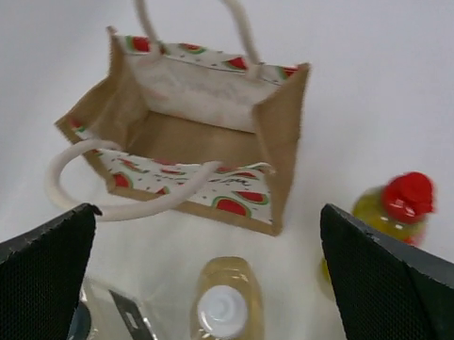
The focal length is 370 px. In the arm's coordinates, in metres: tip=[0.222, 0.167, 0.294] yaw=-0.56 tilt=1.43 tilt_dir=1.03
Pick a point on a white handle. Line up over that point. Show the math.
White handle: at (182, 193)
Going straight down, the gripper lands at: (230, 282)
Offset right in the picture ~ -0.034 m
Offset up in the picture ~ 0.061 m
Picture right, in the arm's axes = (cos(yaw), sin(yaw)) = (cos(-0.56), sin(-0.56)) = (0.847, -0.531)
Picture up, in the arm's axes = (-sin(yaw), cos(yaw)) = (0.531, 0.847)
Move = offset right * picture right + offset up * picture up = -0.034 * (0.847, -0.531) + 0.061 * (0.531, 0.847) = (0.004, 0.070) m
Goal = tip + move = (0.222, 0.167) + (0.004, 0.070) = (0.226, 0.237) m
Distance to move = sqrt(0.004**2 + 0.070**2) = 0.070 m
Lined up before the move (within 0.02 m)? 0.070 >= 0.02, so no
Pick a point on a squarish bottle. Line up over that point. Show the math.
Squarish bottle: at (226, 316)
Going straight down, the gripper lands at: (230, 282)
Offset right in the picture ~ -0.002 m
Offset up in the picture ~ -0.025 m
Picture right, in the arm's axes = (cos(yaw), sin(yaw)) = (cos(-0.56), sin(-0.56)) = (0.847, -0.531)
Picture up, in the arm's axes = (-sin(yaw), cos(yaw)) = (0.531, 0.847)
Move = offset right * picture right + offset up * picture up = -0.002 * (0.847, -0.531) + (-0.025) * (0.531, 0.847) = (-0.015, -0.020) m
Goal = tip + move = (0.222, 0.167) + (-0.015, -0.020) = (0.207, 0.147) m
Distance to move = sqrt((-0.015)**2 + (-0.020)**2) = 0.025 m
Lined up before the move (within 0.02 m)? 0.025 >= 0.02, so no
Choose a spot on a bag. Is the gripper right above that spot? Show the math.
Bag: at (188, 128)
Going straight down, the gripper lands at: (230, 282)
Offset right in the picture ~ -0.064 m
Offset up in the picture ~ 0.239 m
Picture right, in the arm's axes = (cos(yaw), sin(yaw)) = (cos(-0.56), sin(-0.56)) = (0.847, -0.531)
Picture up, in the arm's axes = (-sin(yaw), cos(yaw)) = (0.531, 0.847)
Move = offset right * picture right + offset up * picture up = -0.064 * (0.847, -0.531) + 0.239 * (0.531, 0.847) = (0.073, 0.236) m
Goal = tip + move = (0.222, 0.167) + (0.073, 0.236) = (0.295, 0.403) m
Distance to move = sqrt(0.073**2 + 0.236**2) = 0.247 m
Lined up (within 0.02 m)? 0.247 >= 0.02, so no
